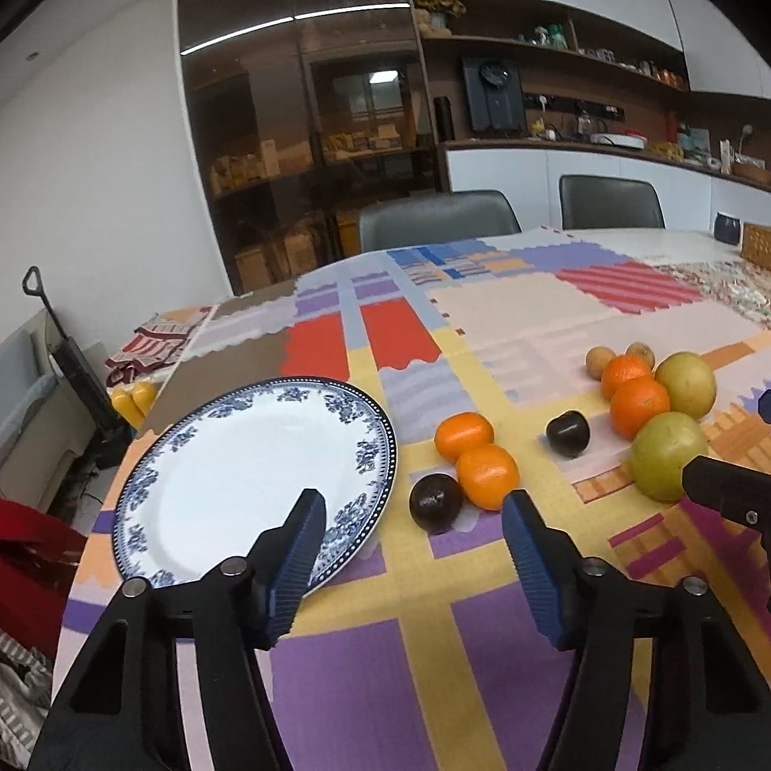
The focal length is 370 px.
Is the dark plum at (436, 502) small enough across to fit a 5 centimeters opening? Yes
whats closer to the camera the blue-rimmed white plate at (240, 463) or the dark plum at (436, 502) dark plum
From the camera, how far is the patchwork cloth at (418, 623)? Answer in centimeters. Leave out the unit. 14.4
